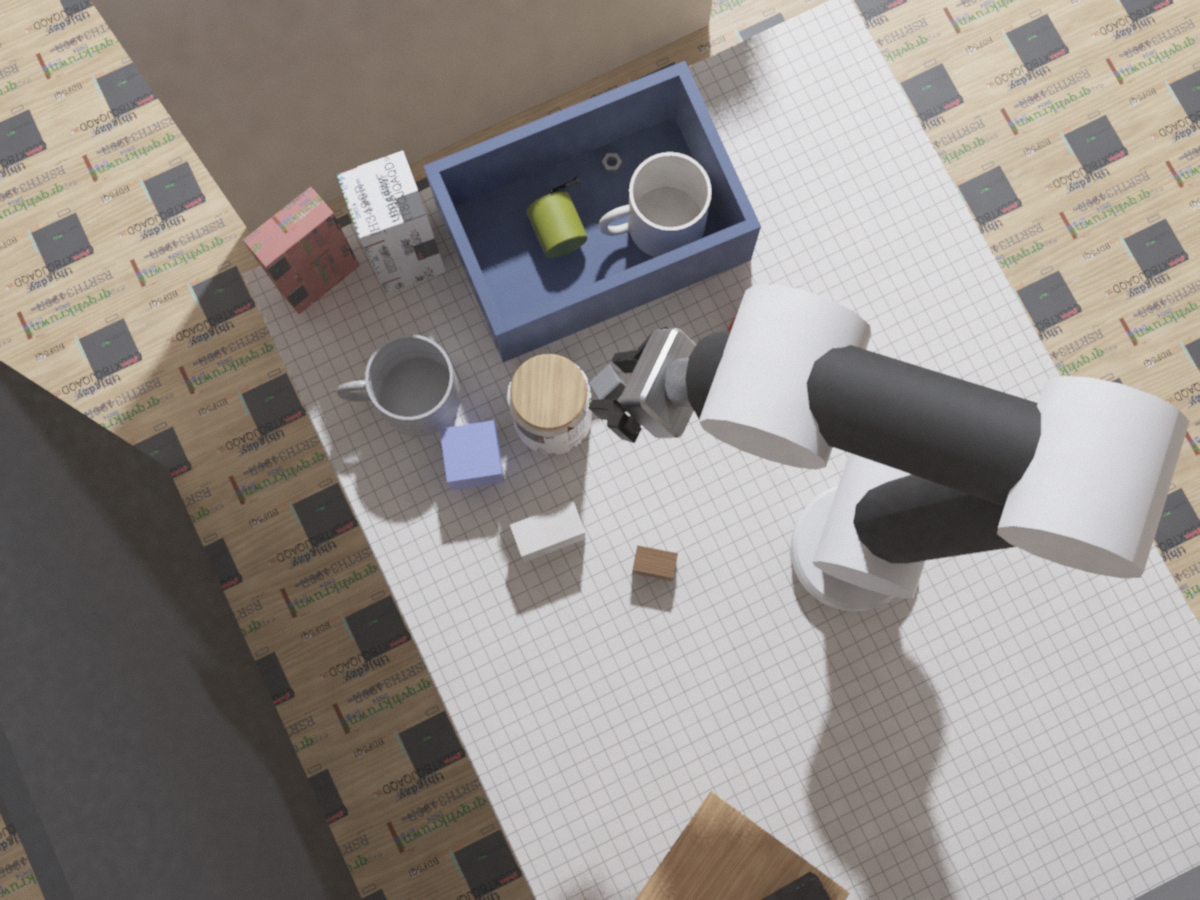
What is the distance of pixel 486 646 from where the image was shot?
5.732 ft

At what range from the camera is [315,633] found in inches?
94.06

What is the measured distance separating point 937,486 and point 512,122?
1.375m

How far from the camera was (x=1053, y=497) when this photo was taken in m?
1.096

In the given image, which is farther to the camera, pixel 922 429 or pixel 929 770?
pixel 929 770

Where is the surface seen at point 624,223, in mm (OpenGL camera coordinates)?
(27, 254, -1829)

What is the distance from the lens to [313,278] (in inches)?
69.04

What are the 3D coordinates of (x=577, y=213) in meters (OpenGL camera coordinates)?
(-0.025, 0.265, -1.831)

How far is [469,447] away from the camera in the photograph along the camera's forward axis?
68.02 inches

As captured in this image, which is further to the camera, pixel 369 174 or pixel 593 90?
pixel 593 90

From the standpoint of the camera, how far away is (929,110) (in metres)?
2.532

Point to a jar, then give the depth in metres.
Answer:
(550, 404), 1.661 metres

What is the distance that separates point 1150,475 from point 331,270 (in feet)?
3.177

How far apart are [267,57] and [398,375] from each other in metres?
0.485

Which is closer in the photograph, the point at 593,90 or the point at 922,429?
the point at 922,429

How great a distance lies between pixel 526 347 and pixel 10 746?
29.10 inches

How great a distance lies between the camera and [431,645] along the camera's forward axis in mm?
1748

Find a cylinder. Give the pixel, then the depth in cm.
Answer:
(556, 224), 177.6 cm

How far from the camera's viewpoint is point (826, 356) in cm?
121.1
